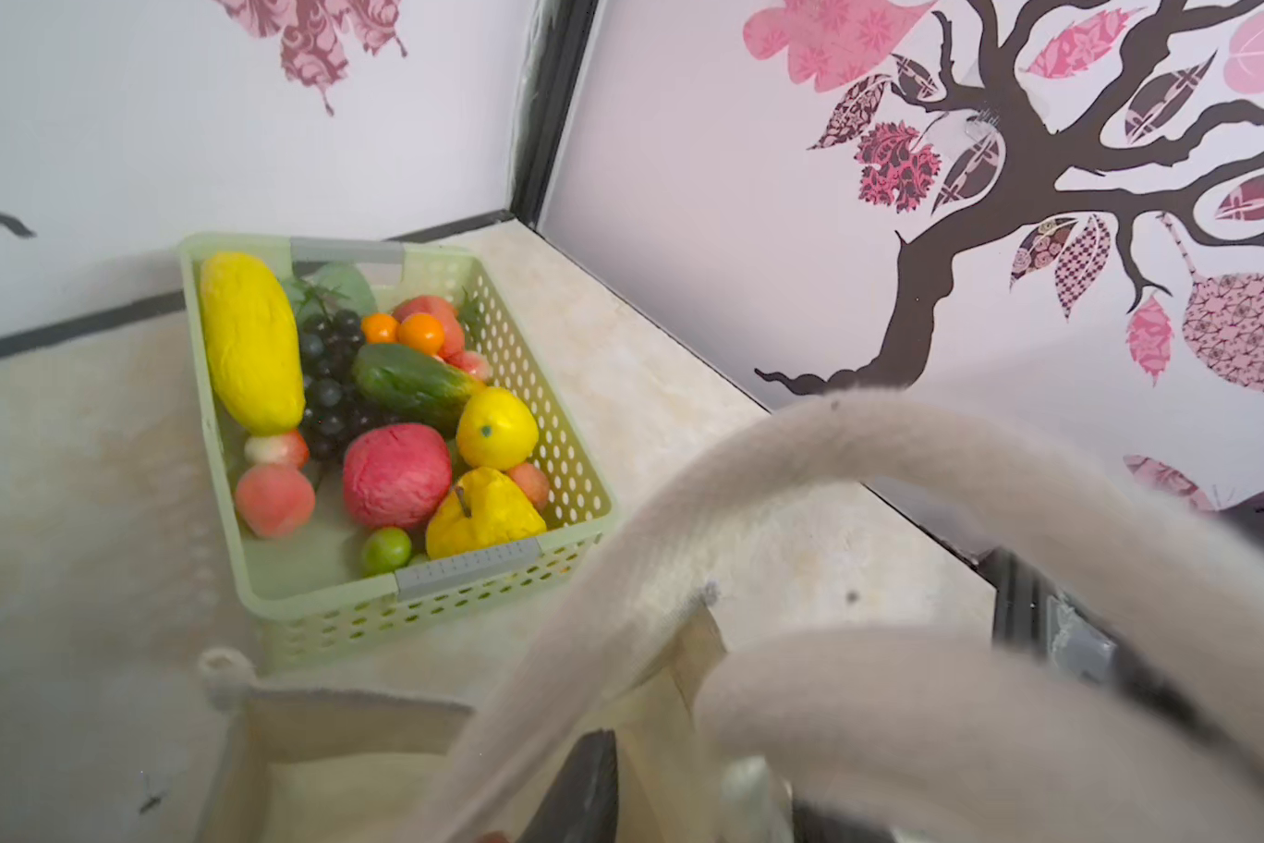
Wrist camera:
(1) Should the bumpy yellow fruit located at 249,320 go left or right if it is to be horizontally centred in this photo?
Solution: Right.
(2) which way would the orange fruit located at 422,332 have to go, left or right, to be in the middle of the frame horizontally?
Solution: Right.
